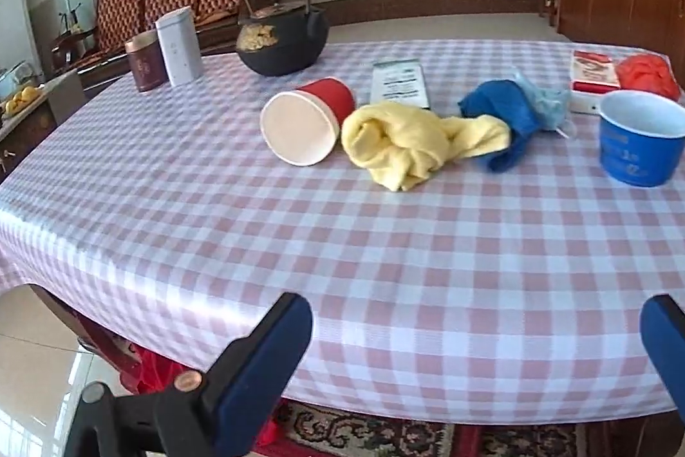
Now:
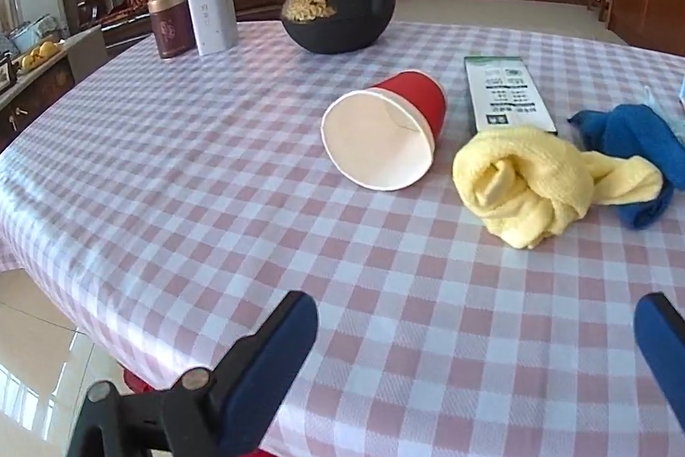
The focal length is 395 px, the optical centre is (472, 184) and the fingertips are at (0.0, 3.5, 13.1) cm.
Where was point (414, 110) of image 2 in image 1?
[322, 104]
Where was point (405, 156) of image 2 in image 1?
[321, 140]
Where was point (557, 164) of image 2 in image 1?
[405, 121]
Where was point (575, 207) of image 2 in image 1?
[429, 153]
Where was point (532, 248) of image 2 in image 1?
[406, 190]
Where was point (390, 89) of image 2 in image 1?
[306, 90]
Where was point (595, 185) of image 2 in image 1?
[450, 139]
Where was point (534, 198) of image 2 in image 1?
[396, 149]
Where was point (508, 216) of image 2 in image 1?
[383, 167]
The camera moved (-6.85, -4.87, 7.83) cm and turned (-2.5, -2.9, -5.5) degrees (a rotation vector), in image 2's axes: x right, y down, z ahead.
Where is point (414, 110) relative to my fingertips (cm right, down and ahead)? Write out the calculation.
Match in image 1: (322, 104)
Lens distortion: too large to triangulate
Depth by eye ≈ 23.1 cm
Right of the camera = (x − centre x) × depth ÷ focal length = (414 − 472) × 23.1 ÷ 395 = -3.4 cm
Down from the camera = (y − centre y) × depth ÷ focal length = (110 − 184) × 23.1 ÷ 395 = -4.3 cm
From the fingertips = (right, down, depth) − fingertips = (-3.4, -4.3, 23.1) − (0.0, 3.5, 13.1) = (-3.4, -7.8, 10.0) cm
Between the fingers? no
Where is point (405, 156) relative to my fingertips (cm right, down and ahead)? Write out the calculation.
Match in image 1: (321, 140)
Lens distortion: too large to triangulate
Depth by eye ≈ 24.7 cm
Right of the camera = (x − centre x) × depth ÷ focal length = (405 − 472) × 24.7 ÷ 395 = -4.2 cm
Down from the camera = (y − centre y) × depth ÷ focal length = (156 − 184) × 24.7 ÷ 395 = -1.8 cm
From the fingertips = (right, down, depth) − fingertips = (-4.2, -1.8, 24.7) − (0.0, 3.5, 13.1) = (-4.2, -5.3, 11.6) cm
Between the fingers? no
